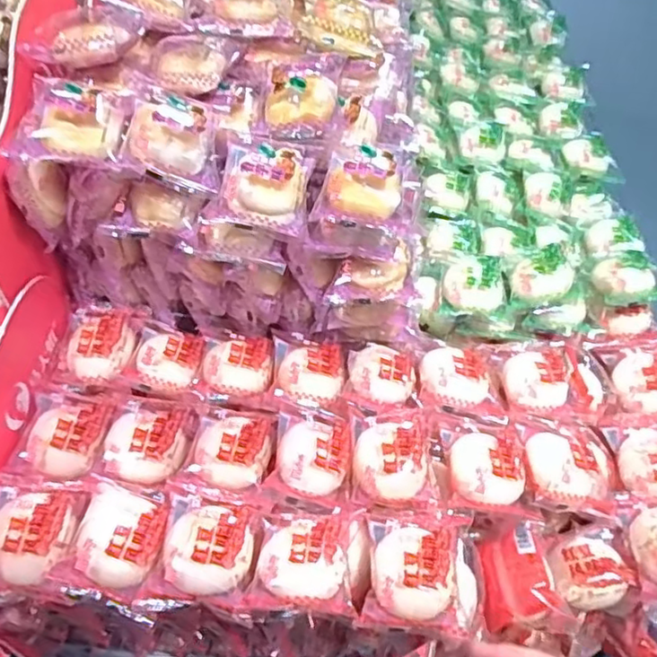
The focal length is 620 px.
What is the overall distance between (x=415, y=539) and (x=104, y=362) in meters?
0.29

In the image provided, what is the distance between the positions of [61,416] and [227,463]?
0.455 feet

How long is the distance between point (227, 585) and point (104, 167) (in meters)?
0.30

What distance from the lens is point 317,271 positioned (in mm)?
501

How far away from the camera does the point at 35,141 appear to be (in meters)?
0.43

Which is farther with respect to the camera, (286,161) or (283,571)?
(286,161)

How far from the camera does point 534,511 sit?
0.47m

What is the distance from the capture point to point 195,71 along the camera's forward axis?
48.0 centimetres

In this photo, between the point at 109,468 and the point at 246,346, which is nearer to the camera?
the point at 109,468

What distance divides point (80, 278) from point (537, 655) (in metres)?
0.46

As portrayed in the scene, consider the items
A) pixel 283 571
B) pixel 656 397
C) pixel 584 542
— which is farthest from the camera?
pixel 656 397

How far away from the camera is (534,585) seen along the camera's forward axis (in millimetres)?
448

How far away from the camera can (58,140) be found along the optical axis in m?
0.44

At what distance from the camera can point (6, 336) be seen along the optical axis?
1.485ft

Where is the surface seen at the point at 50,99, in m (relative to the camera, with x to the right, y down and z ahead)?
(-0.191, -0.157, 0.423)

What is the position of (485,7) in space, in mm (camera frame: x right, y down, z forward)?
(256, -525, 1009)

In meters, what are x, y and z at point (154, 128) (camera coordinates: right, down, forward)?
(-0.123, -0.142, 0.437)

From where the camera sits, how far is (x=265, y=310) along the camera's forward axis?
0.52 m

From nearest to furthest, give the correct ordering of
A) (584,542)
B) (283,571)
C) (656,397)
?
(283,571)
(584,542)
(656,397)

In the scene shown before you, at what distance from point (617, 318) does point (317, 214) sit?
1.082 feet

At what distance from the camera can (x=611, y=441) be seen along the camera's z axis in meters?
0.54

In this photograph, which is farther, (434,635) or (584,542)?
(584,542)

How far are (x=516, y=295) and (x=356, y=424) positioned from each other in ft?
0.67
